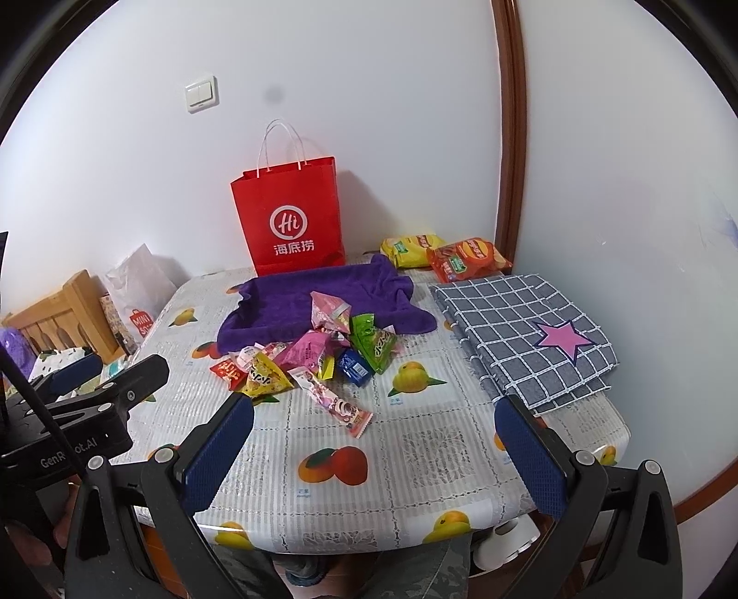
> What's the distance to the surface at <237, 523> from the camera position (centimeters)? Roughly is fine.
Roughly 23 centimeters
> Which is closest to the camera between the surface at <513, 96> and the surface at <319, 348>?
The surface at <319, 348>
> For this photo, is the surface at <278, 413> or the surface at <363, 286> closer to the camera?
The surface at <278, 413>
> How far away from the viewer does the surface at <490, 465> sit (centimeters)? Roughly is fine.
Roughly 29 centimeters
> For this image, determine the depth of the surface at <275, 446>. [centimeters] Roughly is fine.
Roughly 33 centimeters
